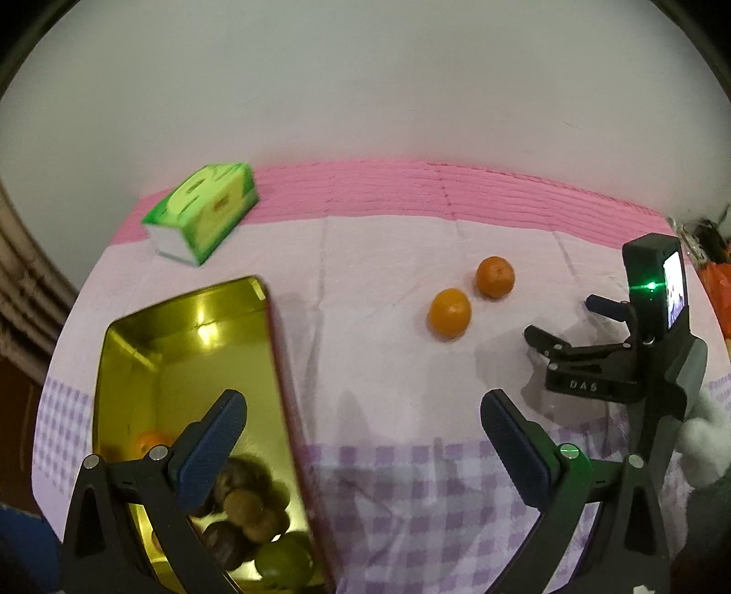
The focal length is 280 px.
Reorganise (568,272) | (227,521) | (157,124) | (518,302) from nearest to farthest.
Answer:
1. (227,521)
2. (518,302)
3. (568,272)
4. (157,124)

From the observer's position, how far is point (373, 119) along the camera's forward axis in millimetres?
341

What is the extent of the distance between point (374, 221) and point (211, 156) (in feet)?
1.054

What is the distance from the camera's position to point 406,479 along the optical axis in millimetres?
166

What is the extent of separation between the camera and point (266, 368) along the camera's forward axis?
215 millimetres

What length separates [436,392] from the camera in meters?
0.202

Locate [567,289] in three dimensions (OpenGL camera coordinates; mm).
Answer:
(226, 24, -255)

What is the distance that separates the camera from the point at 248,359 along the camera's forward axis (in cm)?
21.9

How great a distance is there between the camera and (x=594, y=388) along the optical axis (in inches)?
5.32

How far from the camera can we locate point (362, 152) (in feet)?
1.274

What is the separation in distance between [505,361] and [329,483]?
0.554 ft

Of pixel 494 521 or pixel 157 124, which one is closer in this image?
pixel 494 521

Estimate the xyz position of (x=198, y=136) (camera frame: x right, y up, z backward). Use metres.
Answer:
(-0.273, 0.289, -0.339)

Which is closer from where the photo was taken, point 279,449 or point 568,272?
point 279,449

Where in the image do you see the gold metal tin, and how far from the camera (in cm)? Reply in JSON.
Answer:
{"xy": [183, 347], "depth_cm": 22.4}

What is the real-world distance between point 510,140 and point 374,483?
18.99 inches

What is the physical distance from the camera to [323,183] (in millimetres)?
368

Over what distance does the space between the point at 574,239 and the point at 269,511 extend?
1.480 feet
